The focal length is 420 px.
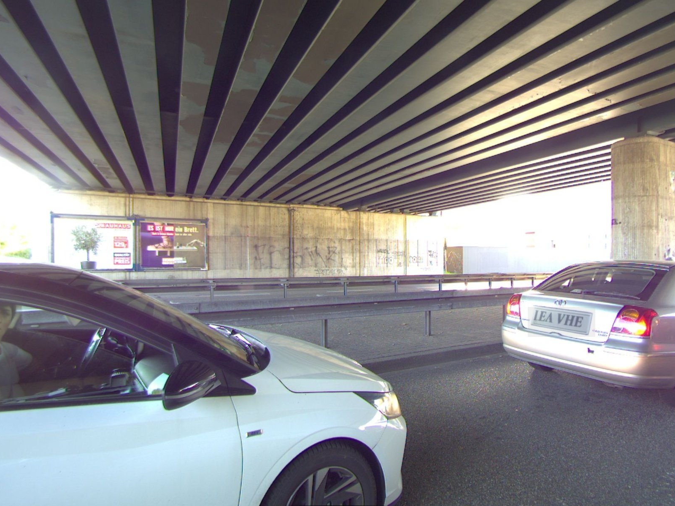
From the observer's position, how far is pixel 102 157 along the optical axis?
16067mm

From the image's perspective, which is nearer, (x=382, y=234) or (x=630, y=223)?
(x=630, y=223)

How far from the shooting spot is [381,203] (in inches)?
1267

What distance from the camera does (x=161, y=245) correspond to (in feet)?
77.4

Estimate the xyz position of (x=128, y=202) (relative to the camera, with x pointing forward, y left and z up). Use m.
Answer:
(22.81, 11.45, 2.65)

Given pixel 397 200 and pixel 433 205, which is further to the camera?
pixel 433 205

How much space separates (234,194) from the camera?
2588 cm

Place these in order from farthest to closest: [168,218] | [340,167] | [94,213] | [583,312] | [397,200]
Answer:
[397,200], [168,218], [94,213], [340,167], [583,312]

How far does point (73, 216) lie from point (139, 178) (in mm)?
3958

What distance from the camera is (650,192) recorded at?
12.1m

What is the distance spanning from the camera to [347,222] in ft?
98.1

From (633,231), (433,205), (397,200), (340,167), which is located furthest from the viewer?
(433,205)

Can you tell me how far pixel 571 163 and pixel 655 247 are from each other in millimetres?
7154

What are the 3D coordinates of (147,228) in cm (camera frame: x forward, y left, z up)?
(2321, 1062, 129)

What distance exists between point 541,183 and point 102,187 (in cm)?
2426

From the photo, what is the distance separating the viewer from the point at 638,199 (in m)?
12.1

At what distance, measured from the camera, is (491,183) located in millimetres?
22566

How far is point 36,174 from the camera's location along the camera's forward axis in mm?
19642

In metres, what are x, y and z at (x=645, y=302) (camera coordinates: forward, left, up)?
(4.03, -3.00, -0.46)

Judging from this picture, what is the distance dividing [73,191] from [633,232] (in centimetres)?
2433

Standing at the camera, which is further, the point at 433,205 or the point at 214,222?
the point at 433,205

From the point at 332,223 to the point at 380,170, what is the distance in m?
10.8

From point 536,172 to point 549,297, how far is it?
17340 millimetres
